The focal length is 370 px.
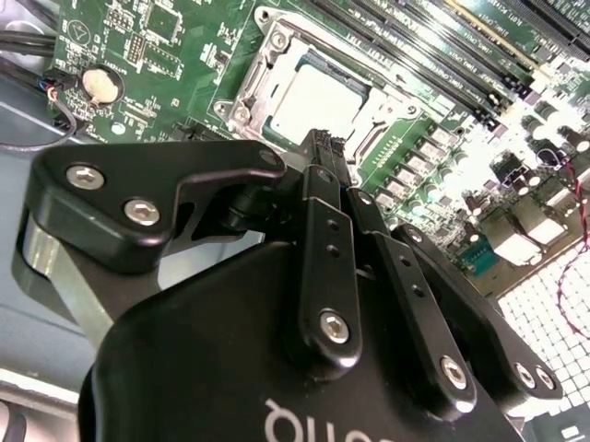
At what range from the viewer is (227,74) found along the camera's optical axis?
0.674 ft

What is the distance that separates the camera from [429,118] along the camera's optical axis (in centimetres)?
21.1

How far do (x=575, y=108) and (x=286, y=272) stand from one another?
0.684ft

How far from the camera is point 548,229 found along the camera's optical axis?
0.215 m

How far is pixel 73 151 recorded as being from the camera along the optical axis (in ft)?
0.254

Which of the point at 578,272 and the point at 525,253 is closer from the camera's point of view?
the point at 578,272

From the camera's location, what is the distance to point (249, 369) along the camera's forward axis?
6.2 cm

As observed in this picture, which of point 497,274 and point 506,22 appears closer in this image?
point 506,22

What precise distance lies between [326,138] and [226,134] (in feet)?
0.283

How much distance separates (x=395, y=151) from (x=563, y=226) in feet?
0.357

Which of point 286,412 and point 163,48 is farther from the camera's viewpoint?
point 163,48

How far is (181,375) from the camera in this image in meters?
0.055

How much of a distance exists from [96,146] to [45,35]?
19.1 cm

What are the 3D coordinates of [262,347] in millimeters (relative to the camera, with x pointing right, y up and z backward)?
(-6, -23, -66)

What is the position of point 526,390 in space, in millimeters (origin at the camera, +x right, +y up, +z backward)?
(55, -40, -85)

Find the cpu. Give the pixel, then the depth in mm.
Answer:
(318, 97), 201 mm

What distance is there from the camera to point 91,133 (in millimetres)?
236

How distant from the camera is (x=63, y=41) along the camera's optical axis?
20.2cm
